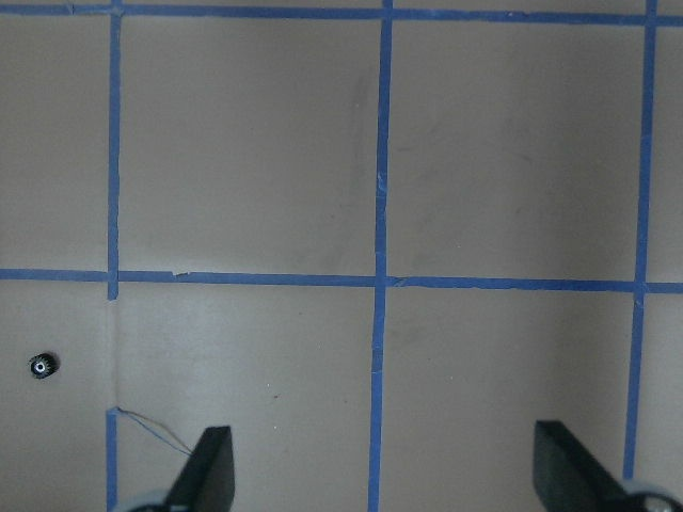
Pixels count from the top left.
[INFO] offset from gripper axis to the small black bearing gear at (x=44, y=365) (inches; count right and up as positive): -11.3, -2.9
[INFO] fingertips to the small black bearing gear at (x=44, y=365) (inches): 16.2
